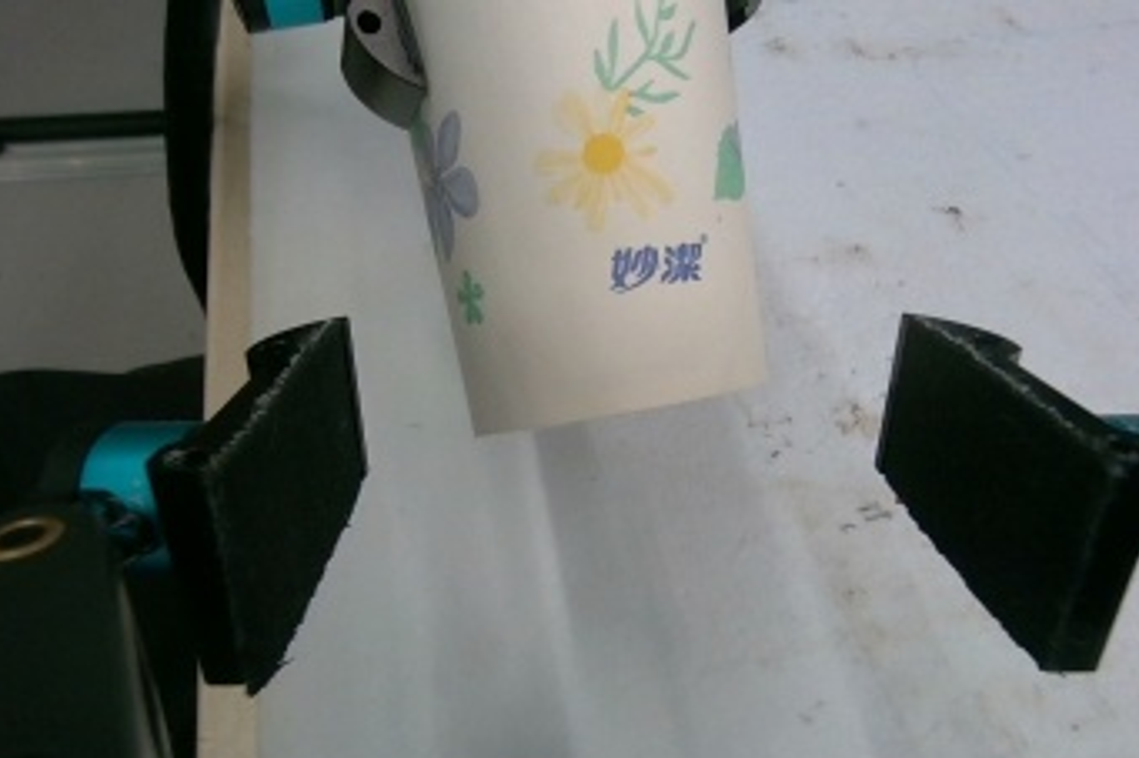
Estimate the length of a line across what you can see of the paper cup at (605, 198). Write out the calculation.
True span ~ 5.1 cm
Edge pixels: (428, 219), (743, 183)
Apparent span = sqrt((743 - 428)**2 + (219 - 183)**2) = 317 px
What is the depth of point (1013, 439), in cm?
8.0
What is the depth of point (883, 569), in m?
0.189
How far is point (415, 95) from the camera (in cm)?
11.5
